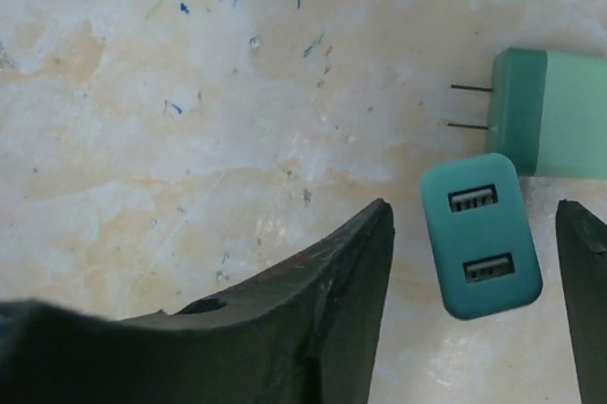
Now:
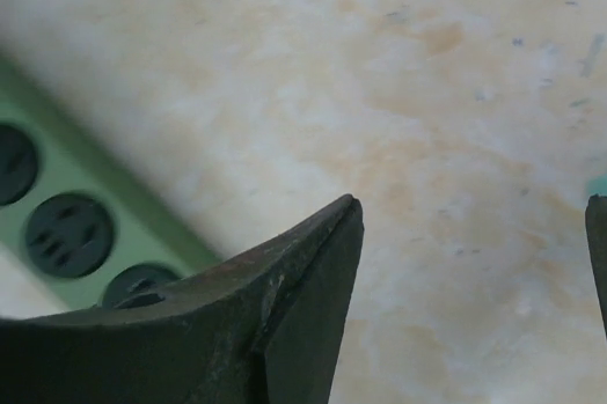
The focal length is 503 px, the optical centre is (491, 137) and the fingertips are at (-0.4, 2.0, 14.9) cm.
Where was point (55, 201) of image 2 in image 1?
out of view
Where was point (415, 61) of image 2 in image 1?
[63, 105]
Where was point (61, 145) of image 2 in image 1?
out of view
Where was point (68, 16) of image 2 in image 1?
out of view
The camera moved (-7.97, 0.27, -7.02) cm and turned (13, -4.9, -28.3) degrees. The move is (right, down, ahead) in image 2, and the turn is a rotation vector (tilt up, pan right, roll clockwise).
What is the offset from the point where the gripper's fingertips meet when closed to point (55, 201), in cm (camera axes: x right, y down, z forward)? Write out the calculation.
Same point in image 1: out of view, so can't triangulate
Depth by eye ≈ 20.9 cm
Right of the camera ≈ -18.4 cm
Down from the camera ≈ 2.7 cm
From the fingertips = (right, down, depth) - fingertips = (-18.4, 2.7, 20.9) - (-0.4, 2.0, 14.9) = (-18.0, 0.7, 6.0) cm
Would the fingertips close on that exact spot? no
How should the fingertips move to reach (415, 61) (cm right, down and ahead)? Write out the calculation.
Same point in image 1: (63, 105)
Lens distortion: small
Corrected for the turn = (63, 105) rotated by (-13, 4.9, 28.3) degrees = (176, 41)
Disparity in x = 176 - 415 = -239 px
Pixels from centre = 176 - 491 = -315 px
Depth = (focal length * move right - pixels from centre * move ahead) / disparity = (503 * (-7.97) - (-315) * (-7.02)) / (-239) = (-4008.91 - 2211.3) / (-239) = -6220.21 / (-239) = 26.0 cm
Right of the camera = (x - centre x) * depth / focal length = (415 - 491) * 26.0 / 503 = -3.9 cm
Down from the camera = (y - centre y) * depth / focal length = (61 - 137) * 26.0 / 503 = -3.9 cm
From the fingertips = (right, down, depth) - fingertips = (-3.9, -3.9, 26.0) - (-0.4, 2.0, 14.9) = (-3.5, -5.9, 11.1) cm
Would the fingertips close on that exact spot? no
